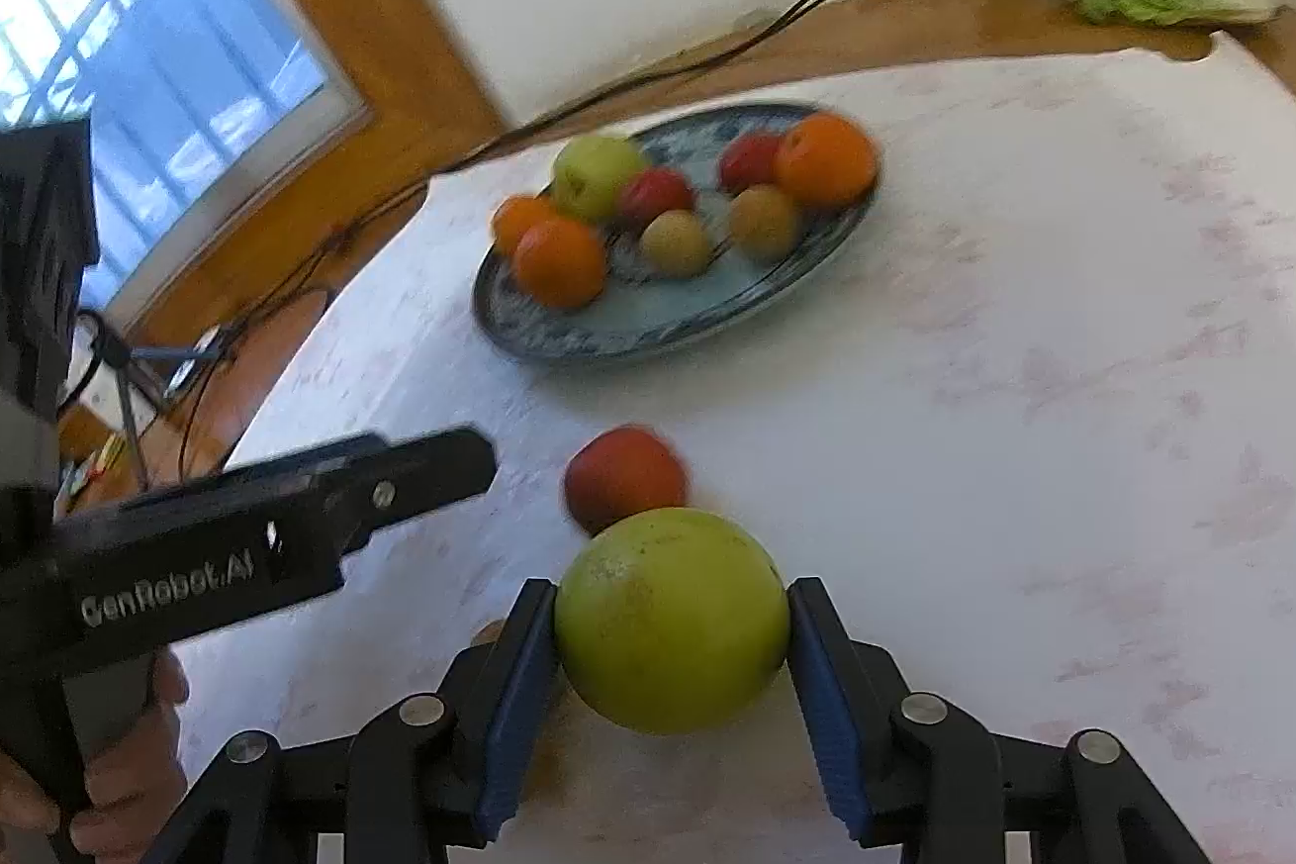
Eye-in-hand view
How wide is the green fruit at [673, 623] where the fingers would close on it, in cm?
roughly 4.2 cm

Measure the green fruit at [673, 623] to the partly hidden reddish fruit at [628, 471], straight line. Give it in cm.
Straight line: 5.5 cm.

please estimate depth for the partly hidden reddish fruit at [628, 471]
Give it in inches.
Close to 5.8 in.

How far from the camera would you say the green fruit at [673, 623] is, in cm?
Approximately 9.8 cm.

